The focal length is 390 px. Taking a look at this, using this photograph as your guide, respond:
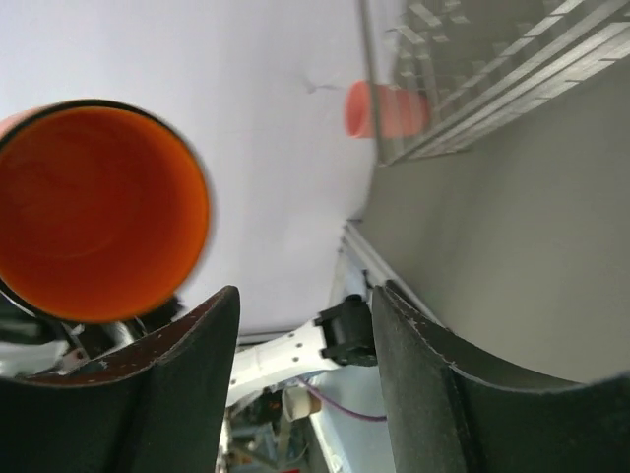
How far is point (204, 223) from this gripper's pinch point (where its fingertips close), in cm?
5.9

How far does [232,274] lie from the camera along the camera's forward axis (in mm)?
816

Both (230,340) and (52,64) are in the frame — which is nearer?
(230,340)

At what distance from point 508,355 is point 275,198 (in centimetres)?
49.5

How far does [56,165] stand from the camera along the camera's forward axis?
0.18 m

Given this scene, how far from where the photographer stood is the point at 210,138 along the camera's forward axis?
671 millimetres

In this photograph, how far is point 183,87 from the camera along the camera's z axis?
0.62 m

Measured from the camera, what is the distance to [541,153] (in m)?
0.37

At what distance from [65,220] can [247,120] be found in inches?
20.75

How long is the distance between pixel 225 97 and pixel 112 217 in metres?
0.50

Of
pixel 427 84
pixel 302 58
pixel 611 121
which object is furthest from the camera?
pixel 302 58

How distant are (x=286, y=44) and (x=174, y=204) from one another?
54.4cm

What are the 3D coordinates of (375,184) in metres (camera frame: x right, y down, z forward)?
(0.110, -0.099, 0.699)

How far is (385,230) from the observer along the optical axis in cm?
67.2

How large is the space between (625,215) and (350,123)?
35.1 centimetres

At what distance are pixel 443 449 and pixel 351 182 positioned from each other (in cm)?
74.3

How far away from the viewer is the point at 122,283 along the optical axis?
18.5 centimetres

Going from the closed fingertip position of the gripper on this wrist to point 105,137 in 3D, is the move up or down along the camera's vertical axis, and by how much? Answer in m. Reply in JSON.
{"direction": "up", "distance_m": 0.066}

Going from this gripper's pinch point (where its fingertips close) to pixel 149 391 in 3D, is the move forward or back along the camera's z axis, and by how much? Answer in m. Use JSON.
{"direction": "back", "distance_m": 0.084}

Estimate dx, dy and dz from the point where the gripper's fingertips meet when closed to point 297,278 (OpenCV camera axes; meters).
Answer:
(-0.035, 0.067, 0.722)

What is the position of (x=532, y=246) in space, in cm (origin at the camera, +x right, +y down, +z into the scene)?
(22.1, 0.7, 38.9)

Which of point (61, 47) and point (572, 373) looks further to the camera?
point (61, 47)

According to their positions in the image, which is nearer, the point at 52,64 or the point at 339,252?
the point at 52,64

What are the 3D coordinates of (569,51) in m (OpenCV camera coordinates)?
(0.198, -0.146, 0.297)

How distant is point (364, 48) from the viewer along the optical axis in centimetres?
49.2

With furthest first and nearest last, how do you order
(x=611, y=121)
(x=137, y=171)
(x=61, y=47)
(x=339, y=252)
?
(x=339, y=252), (x=61, y=47), (x=611, y=121), (x=137, y=171)

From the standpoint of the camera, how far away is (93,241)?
0.20 meters
